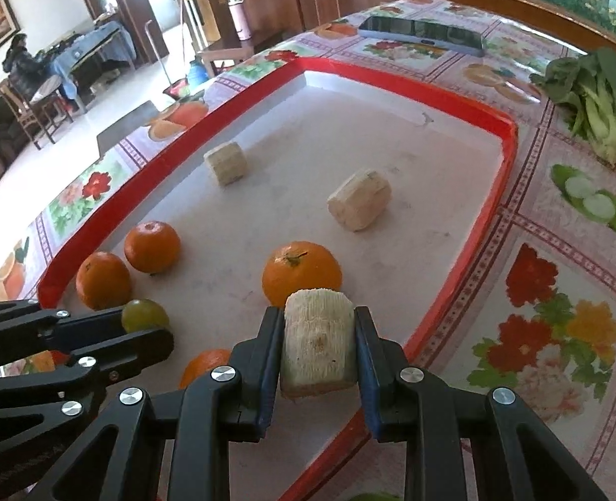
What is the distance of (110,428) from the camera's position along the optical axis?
55mm

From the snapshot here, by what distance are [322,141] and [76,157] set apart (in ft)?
8.437

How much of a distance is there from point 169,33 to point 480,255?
460.6 cm

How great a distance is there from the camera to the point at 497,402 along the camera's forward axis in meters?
0.062

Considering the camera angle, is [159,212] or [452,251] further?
[159,212]

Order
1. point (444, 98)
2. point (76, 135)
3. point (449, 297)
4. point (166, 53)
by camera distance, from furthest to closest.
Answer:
1. point (166, 53)
2. point (76, 135)
3. point (444, 98)
4. point (449, 297)

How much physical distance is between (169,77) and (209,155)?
2.778 m

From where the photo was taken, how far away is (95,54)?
95.16 inches

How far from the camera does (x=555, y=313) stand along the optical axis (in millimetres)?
122

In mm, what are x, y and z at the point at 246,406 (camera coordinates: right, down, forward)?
(-16, 41, 72)

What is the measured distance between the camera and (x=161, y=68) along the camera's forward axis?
2.492 meters

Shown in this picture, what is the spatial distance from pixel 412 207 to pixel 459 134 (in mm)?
82

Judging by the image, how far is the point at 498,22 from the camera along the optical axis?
0.327 m

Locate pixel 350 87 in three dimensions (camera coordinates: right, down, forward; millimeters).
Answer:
(37, -140, 237)

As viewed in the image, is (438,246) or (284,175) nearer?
(438,246)

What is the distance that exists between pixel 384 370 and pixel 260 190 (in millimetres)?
147

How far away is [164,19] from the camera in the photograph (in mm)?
2965

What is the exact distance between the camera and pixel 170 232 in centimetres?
16.6

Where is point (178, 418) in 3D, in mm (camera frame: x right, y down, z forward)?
(-34, 44, 67)

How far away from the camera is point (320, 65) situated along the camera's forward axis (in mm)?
241

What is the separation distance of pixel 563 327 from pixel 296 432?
143 mm

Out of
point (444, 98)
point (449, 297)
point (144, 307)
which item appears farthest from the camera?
point (444, 98)

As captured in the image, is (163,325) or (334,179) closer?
(163,325)
